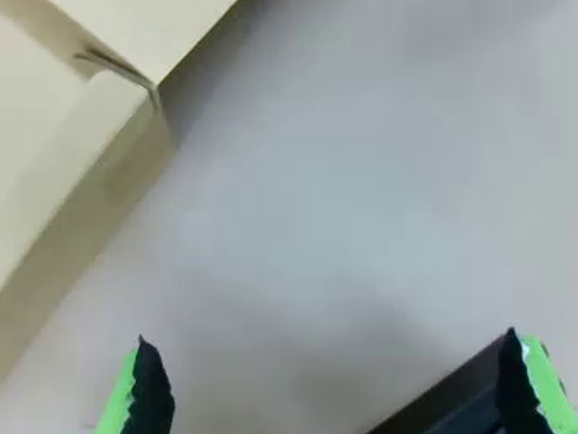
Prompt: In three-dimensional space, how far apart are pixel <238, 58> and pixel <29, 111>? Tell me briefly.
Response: Approximately 9.5 cm.

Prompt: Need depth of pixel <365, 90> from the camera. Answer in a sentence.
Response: Pixel <365, 90> sits about 26.8 cm away.

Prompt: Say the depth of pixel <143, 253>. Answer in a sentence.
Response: That's 25.2 cm.

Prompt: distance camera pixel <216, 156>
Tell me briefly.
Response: 25.9 cm.

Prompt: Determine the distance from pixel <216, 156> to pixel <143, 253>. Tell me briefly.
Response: Roughly 5.1 cm.

